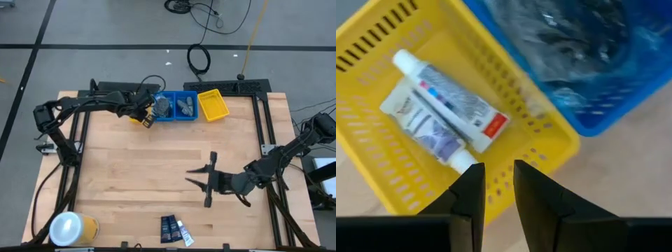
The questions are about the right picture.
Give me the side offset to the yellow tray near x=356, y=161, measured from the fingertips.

Left: 84mm.

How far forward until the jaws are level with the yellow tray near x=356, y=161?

26mm.

